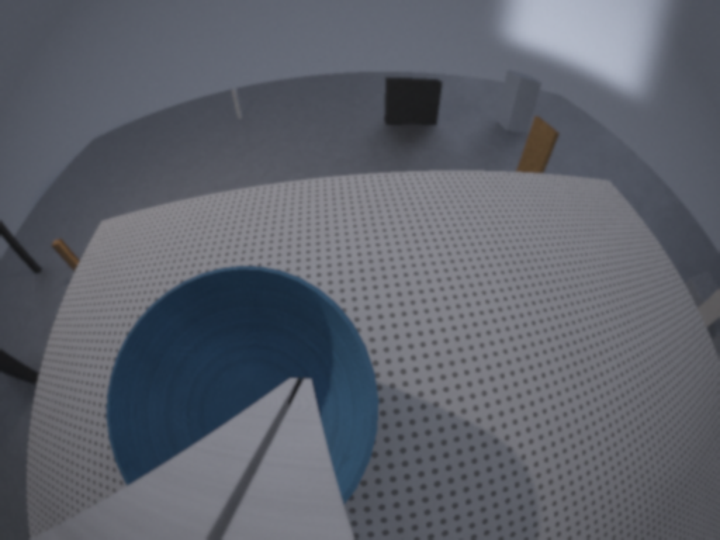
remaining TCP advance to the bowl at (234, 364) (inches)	3.1
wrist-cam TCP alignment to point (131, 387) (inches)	left 5.0, down 1.3
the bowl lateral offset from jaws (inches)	left 2.7
